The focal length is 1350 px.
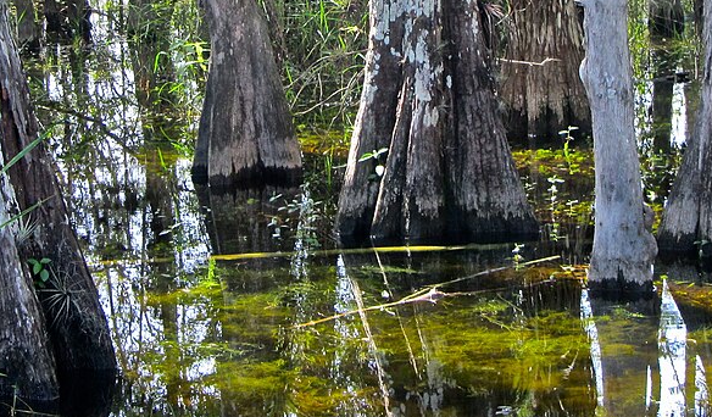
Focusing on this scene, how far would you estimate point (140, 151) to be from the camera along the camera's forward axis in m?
14.9

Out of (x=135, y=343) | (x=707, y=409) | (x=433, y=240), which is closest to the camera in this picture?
(x=707, y=409)

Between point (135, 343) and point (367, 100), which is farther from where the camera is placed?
point (367, 100)

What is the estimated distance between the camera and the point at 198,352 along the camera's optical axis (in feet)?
29.0

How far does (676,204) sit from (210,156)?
15.8 ft

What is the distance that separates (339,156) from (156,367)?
239 inches

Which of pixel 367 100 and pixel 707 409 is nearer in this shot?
pixel 707 409

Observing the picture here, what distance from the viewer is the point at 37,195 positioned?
8115 millimetres

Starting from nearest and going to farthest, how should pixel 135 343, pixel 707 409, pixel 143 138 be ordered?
pixel 707 409 < pixel 135 343 < pixel 143 138

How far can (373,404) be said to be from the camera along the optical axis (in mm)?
7917

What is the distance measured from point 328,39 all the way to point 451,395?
26.8 feet

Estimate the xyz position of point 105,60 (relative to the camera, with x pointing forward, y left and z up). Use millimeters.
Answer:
(20241, 3711, 2201)

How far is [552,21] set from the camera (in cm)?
1446

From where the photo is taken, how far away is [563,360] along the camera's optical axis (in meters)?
8.42

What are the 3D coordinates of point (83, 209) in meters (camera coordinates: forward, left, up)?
(12.65, 2.51, 0.00)

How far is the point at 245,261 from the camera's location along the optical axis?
10.8 metres

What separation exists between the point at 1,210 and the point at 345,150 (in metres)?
7.08

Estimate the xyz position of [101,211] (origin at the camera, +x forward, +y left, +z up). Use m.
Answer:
(12.59, 2.33, -0.02)

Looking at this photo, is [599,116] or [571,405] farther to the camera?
[599,116]

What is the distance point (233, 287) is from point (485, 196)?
2.18 metres

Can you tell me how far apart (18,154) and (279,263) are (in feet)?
10.7

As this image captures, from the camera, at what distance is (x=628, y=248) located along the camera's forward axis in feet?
30.8

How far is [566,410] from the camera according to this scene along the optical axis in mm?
7708
